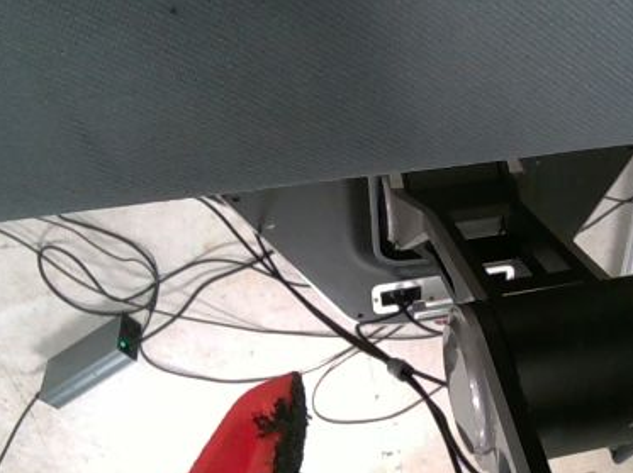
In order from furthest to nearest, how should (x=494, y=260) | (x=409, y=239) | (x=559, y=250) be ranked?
(x=409, y=239) → (x=494, y=260) → (x=559, y=250)

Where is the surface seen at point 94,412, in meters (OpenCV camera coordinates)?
(-0.490, 0.395, 1.544)

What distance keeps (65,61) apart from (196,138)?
0.027 m

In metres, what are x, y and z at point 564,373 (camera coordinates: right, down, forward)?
(0.164, 0.092, 0.419)

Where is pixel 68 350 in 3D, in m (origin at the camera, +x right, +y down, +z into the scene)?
(-0.502, 0.234, 1.429)

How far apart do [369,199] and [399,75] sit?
0.709 m

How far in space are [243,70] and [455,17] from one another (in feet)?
0.141

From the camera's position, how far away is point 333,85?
0.136 metres

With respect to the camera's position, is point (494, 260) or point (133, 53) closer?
point (133, 53)

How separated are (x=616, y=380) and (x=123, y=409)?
1.323m

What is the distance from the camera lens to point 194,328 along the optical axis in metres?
1.426

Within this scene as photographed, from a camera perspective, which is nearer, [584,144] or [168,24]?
[168,24]

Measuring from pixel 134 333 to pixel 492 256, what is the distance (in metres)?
0.921

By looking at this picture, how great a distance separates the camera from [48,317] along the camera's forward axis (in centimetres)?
137.2

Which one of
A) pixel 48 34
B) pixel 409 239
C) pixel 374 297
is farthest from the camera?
pixel 374 297

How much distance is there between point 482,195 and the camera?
2.405 feet

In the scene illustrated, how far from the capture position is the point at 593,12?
0.431ft

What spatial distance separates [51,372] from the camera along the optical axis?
1.426 metres

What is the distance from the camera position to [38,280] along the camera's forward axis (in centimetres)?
131.7

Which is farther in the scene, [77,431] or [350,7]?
[77,431]

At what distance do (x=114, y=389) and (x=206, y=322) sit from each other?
273 millimetres

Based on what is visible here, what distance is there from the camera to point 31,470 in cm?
163.8

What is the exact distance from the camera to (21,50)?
0.417 feet
